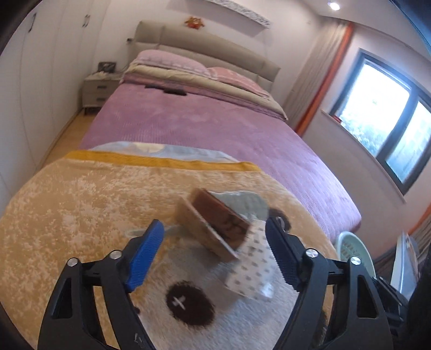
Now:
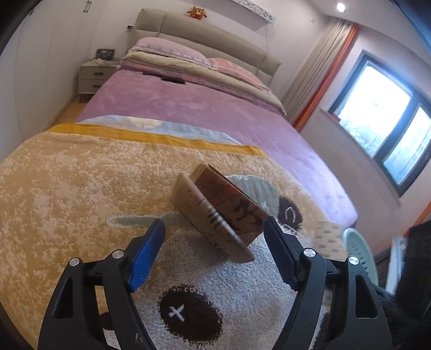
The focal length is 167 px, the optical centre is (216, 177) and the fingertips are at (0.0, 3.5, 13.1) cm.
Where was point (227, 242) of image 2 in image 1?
[217, 249]
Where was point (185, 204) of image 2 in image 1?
[185, 219]
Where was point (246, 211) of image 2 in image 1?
[232, 223]
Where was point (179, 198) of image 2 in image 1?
[180, 215]
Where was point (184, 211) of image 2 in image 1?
[184, 224]
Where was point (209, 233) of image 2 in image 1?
[205, 241]
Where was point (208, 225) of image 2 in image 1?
[204, 235]
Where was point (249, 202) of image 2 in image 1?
[235, 216]
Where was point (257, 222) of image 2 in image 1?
[242, 232]
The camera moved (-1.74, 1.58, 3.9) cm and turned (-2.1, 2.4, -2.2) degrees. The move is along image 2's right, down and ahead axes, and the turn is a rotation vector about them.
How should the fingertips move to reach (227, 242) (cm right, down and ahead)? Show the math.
Same point in image 1: (217, 249)
Lens distortion: small
Corrected for the turn = (217, 249) rotated by (2.1, -2.4, 2.2) degrees = (207, 242)
Disparity in x = 207 − 227 = -20 px
Pixels from centre = 207 − 216 = -9 px
Depth = (focal length × move right − pixels from centre × move ahead) ÷ disparity = (167 × (-1.74) − (-9) × 3.9) ÷ (-20) = (-290.58 − (-35.1)) ÷ (-20) = -255.48 ÷ (-20) = 12.8 cm
Right of the camera ≈ 1.0 cm
Down from the camera ≈ 5.3 cm
From the fingertips = (right, down, depth) − fingertips = (1.0, 5.3, 12.8) − (0.0, 3.5, 13.1) = (1.0, 1.8, -0.3) cm
Would closing now pinch that exact spot? maybe
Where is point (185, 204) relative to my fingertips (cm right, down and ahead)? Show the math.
Same point in image 1: (185, 219)
Lens distortion: small
Corrected for the turn = (185, 219) rotated by (2.1, -2.4, 2.2) degrees = (177, 212)
Disparity in x = 177 − 185 = -8 px, too small to triangulate
Depth by eye ≈ 13.6 cm
Right of the camera = (x − centre x) × depth ÷ focal length = (185 − 216) × 13.6 ÷ 167 = -2.5 cm
Down from the camera = (y − centre y) × depth ÷ focal length = (204 − 177) × 13.6 ÷ 167 = 2.2 cm
From the fingertips = (right, down, depth) − fingertips = (-2.5, 2.2, 13.6) − (0.0, 3.5, 13.1) = (-2.5, -1.3, 0.5) cm
Would closing now pinch that exact spot? maybe
